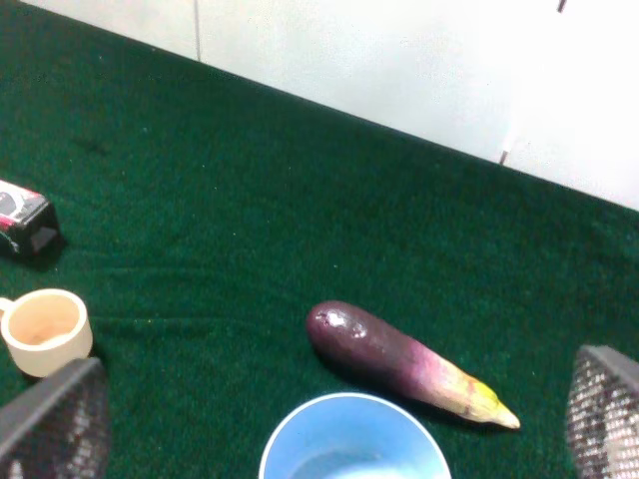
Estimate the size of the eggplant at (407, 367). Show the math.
Actual size ~ 17.5 cm
Edges: (308, 317), (519, 423)
Size in pixels = sqrt((519 - 308)**2 + (423 - 317)**2) = 236 px
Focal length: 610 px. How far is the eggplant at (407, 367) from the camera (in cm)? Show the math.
Distance = focal length * actual size / size in pixels = 610 * 17.5 / 236 = 45.2 cm
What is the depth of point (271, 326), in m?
0.500
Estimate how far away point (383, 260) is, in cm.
56.7
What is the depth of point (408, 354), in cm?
44.9
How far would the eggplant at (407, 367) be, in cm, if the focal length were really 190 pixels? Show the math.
Distance = focal length * actual size / size in pixels = 190 * 17.5 / 236 = 14.1 cm
